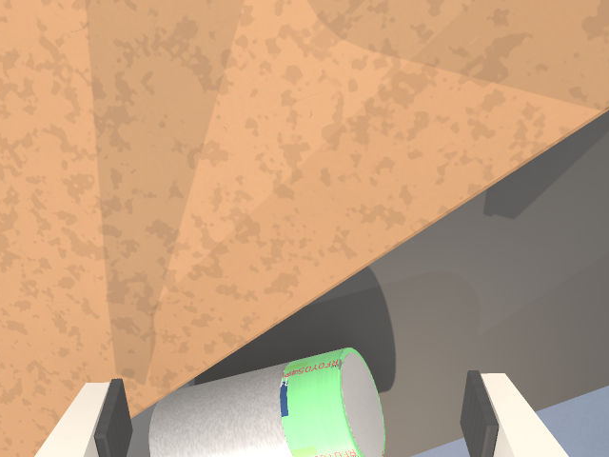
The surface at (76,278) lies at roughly 6 inches from the camera.
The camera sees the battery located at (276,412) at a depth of 7 inches.
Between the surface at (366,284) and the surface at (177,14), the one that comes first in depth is the surface at (177,14).
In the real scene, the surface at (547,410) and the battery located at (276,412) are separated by 3 inches, point to point.
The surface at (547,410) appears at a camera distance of 8 inches.
